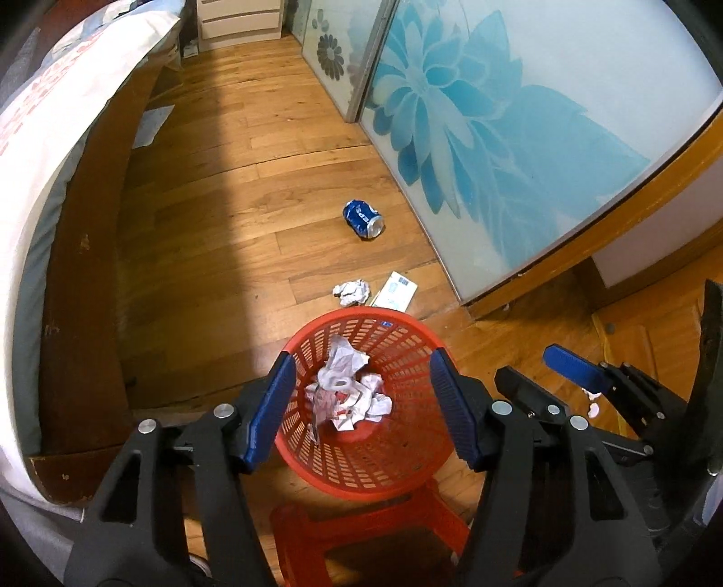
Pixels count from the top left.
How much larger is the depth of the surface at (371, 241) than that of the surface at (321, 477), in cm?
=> 41.7
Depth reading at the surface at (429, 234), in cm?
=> 75.0
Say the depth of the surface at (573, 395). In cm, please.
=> 70.8
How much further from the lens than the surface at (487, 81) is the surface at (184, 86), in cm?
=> 43.7
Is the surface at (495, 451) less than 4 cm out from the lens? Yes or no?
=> no
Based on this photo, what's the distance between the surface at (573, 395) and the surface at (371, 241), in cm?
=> 86.7
